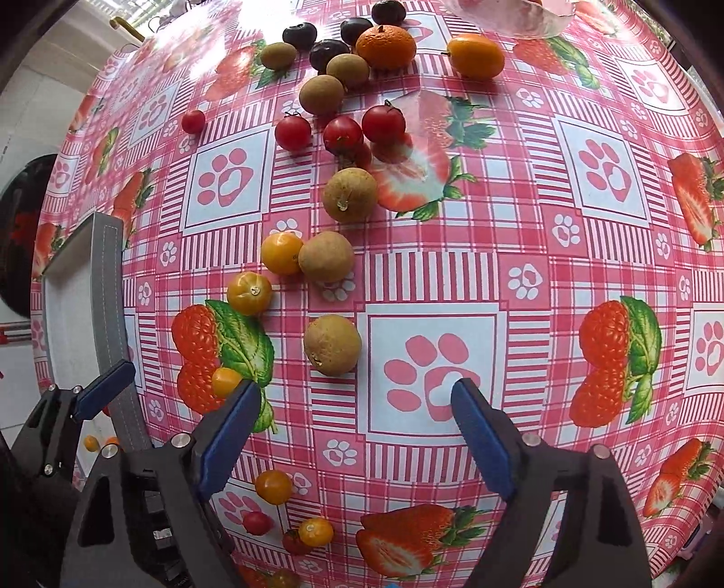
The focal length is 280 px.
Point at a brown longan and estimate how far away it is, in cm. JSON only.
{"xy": [332, 344], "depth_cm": 11.7}
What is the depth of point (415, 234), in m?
0.131
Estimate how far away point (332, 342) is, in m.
0.117
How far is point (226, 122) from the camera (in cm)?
15.8
